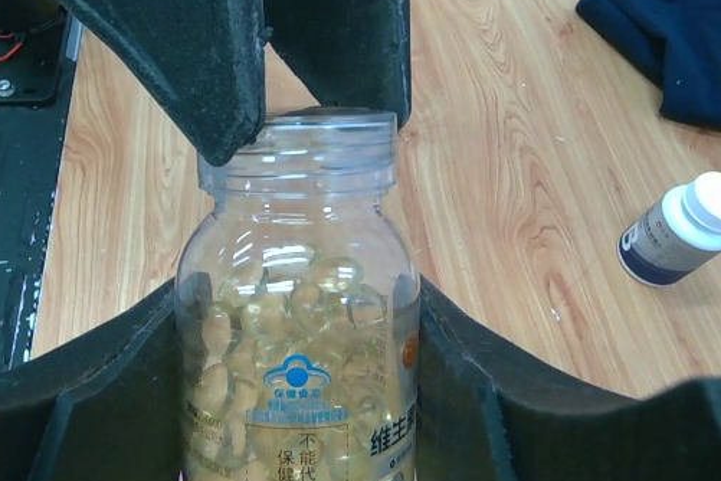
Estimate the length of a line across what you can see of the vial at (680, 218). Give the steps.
Physical span ≈ 5.0 cm
Edges: (665, 195), (707, 260)
Apparent span = √((707 − 665)² + (260 − 195)²) = 77 px
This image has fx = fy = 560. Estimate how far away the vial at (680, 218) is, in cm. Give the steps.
Distance = focal length × physical span ÷ apparent span = 560 × 5.0 ÷ 77 = 36.4 cm
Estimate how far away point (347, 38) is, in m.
0.12
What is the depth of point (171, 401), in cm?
11.3
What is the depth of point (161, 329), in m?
0.11
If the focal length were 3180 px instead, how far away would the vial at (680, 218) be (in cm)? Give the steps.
Distance = focal length × physical span ÷ apparent span = 3180 × 5.0 ÷ 77 = 206.5 cm
